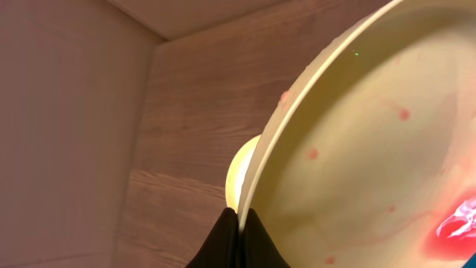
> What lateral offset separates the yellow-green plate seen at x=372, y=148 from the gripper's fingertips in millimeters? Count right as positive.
63
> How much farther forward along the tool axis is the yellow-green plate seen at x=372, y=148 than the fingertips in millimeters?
29
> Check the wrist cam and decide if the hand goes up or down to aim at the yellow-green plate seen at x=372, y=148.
up
